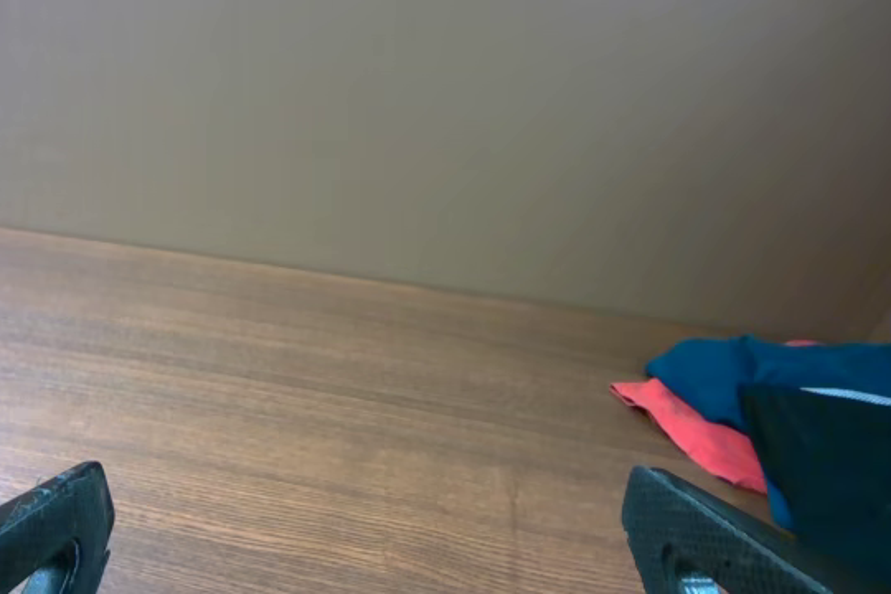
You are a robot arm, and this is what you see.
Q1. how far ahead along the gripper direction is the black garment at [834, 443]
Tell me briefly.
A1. The black garment: 22 cm.

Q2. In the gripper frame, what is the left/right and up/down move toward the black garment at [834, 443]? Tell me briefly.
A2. You'd move 31 cm right and 17 cm down.

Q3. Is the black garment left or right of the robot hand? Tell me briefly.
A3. It's right for the black garment.

